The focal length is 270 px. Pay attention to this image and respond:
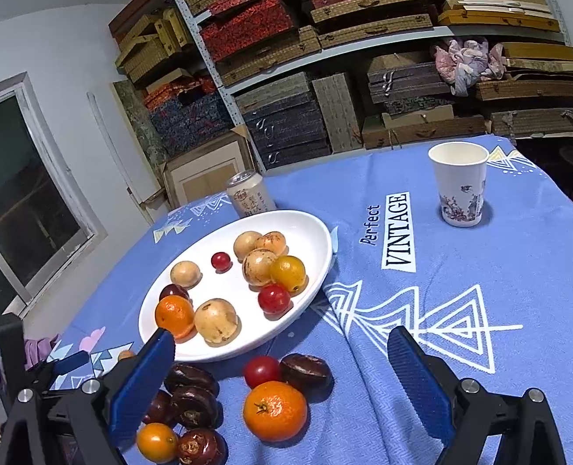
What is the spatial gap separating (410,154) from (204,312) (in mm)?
457

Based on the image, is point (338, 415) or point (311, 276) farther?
point (311, 276)

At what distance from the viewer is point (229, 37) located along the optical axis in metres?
0.994

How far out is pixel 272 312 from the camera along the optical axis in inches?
9.62

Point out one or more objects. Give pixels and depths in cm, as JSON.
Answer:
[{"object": "red tomato", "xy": [260, 371], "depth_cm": 18.7}, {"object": "white oval plate", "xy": [316, 227], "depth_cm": 32.6}, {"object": "paper cup", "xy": [459, 183], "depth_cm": 23.8}, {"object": "drink can", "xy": [247, 196], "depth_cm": 41.7}]

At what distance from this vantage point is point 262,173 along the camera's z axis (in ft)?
4.851

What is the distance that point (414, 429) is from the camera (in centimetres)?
12.1

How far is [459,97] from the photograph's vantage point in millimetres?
940

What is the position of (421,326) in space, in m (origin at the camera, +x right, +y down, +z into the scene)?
(0.111, 0.075, 0.192)

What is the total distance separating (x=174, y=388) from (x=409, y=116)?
4.232 ft

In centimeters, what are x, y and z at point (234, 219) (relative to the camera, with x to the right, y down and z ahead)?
(-10.1, -2.7, 52.4)

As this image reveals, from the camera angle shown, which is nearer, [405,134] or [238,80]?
[405,134]

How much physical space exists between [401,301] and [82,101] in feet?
5.835

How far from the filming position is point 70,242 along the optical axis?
1127mm

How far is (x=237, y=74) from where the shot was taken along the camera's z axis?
1.185 metres

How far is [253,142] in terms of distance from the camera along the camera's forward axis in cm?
140.8

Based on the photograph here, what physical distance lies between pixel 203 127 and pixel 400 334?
1631 millimetres
